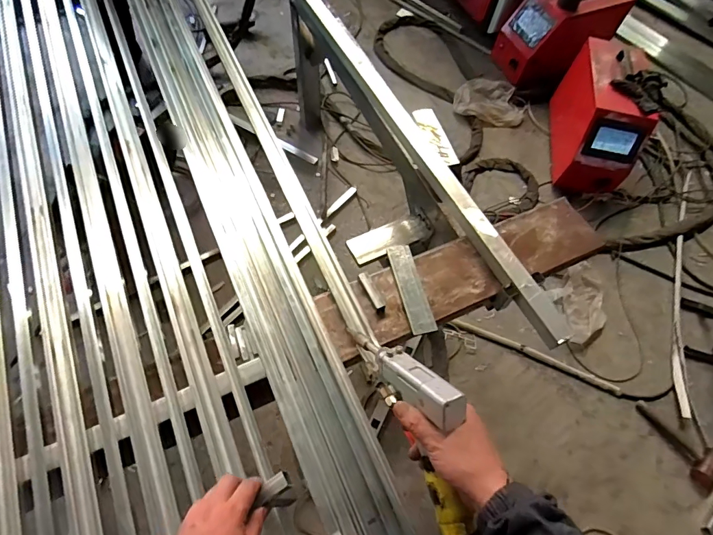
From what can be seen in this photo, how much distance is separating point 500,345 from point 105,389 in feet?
4.05

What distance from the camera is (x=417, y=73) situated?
2179mm

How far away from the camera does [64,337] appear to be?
2.418 ft

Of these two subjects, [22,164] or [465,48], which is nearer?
[22,164]

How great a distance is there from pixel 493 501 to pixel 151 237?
2.417ft

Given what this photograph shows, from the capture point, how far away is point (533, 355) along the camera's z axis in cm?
150.1

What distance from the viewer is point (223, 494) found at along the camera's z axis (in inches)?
20.17

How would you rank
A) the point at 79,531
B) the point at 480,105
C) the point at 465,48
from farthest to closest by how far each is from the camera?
the point at 465,48
the point at 480,105
the point at 79,531

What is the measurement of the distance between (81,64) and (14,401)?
0.80 metres

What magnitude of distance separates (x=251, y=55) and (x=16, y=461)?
2.04 metres

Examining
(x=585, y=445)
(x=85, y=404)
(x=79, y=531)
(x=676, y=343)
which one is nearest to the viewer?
(x=79, y=531)

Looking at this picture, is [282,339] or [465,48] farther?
[465,48]

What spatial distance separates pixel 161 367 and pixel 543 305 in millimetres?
697

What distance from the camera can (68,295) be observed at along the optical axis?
77.4 centimetres

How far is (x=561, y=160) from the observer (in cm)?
185.3

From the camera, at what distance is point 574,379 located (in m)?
1.46

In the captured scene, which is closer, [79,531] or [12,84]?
[79,531]

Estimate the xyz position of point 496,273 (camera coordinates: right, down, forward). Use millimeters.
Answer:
(290, 12, 891)

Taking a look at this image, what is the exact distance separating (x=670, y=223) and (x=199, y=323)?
1943 mm

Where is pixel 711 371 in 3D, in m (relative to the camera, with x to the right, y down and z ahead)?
(1.262, 0.369, 1.525)

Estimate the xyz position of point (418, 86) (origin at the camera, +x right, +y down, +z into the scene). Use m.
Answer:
(0.312, -0.911, 2.153)

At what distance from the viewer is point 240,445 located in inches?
29.16

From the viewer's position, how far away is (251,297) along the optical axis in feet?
2.47
